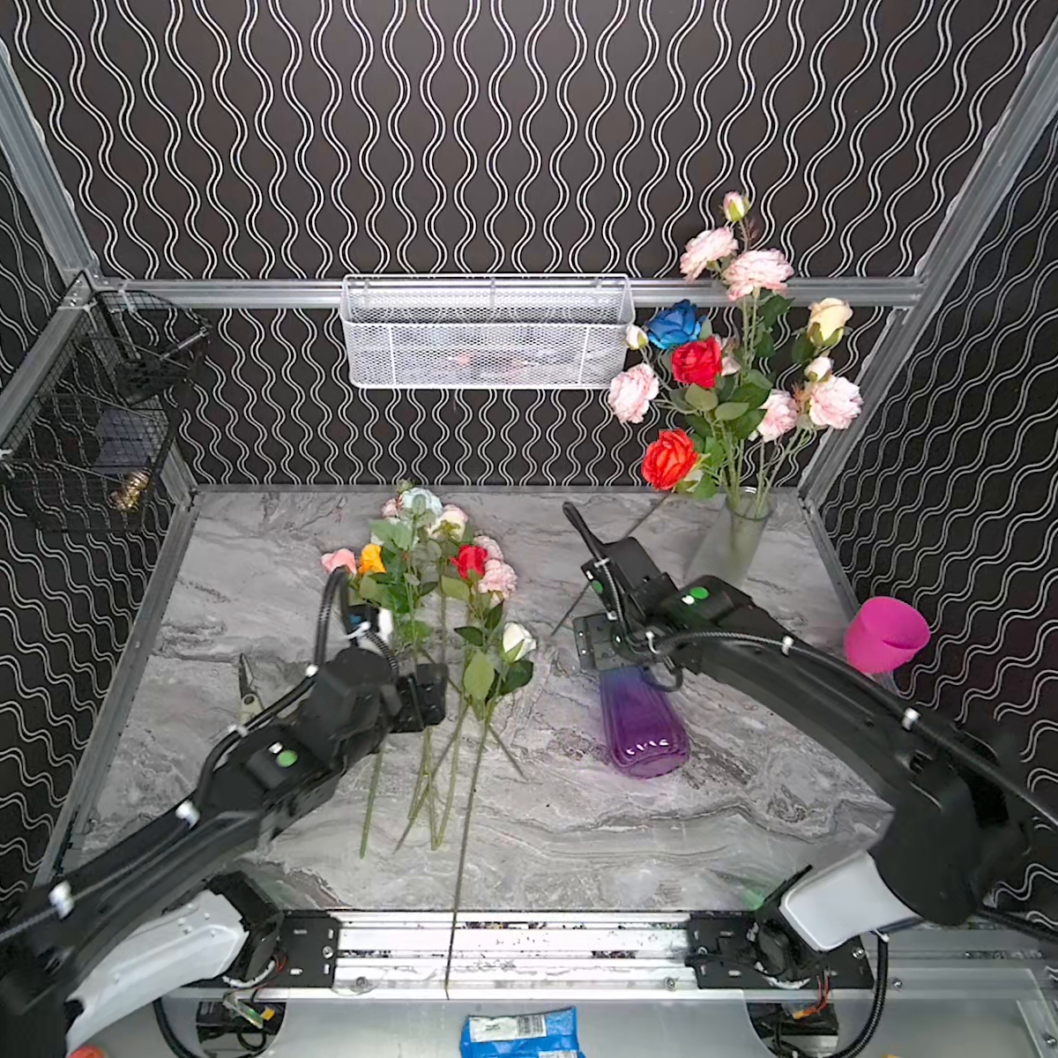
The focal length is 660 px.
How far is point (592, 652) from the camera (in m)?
0.77
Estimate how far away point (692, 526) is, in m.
1.16
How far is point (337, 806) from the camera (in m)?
0.87
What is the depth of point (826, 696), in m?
0.50
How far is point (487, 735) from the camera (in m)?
0.92
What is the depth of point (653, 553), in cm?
112.7
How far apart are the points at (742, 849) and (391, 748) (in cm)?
47.5
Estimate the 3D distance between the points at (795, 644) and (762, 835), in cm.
43.1
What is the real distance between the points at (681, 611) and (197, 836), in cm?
44.1
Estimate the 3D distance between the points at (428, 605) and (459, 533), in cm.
14.1
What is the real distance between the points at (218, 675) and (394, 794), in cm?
32.7
